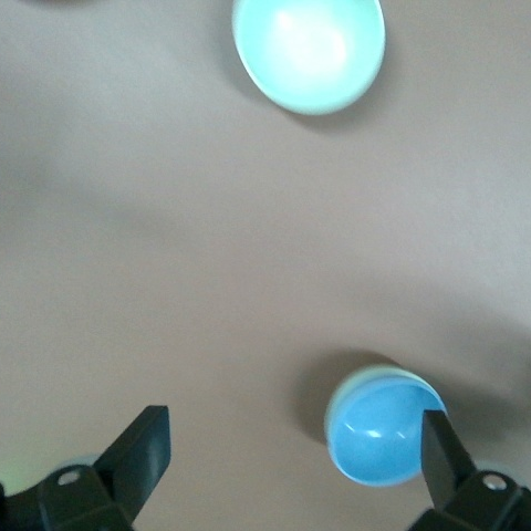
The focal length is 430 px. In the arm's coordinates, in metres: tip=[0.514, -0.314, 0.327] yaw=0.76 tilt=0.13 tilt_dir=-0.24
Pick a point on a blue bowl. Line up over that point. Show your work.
Blue bowl: pixel (377, 406)
Where the gripper would land: (294, 269)
Gap right in the image ≈ 0.093 m
Gap up in the image ≈ -0.166 m
Image right, in the arm's axes = (cos(yaw), sin(yaw)) = (cos(0.76), sin(0.76)) = (0.725, 0.689)
Image up, in the arm's axes = (-sin(yaw), cos(yaw)) = (-0.689, 0.725)
Move = gap right · image right + gap up · image up = 0.093 · (0.725, 0.689) + (-0.166) · (-0.689, 0.725) = (0.182, -0.056) m
New position = tip + move = (0.514, -0.314) + (0.182, -0.056) = (0.696, -0.370) m
Distance to move = √(0.182² + (-0.056)²) = 0.190 m
Lined up before moving (within 0.02 m)? 0.190 ≥ 0.02, so no
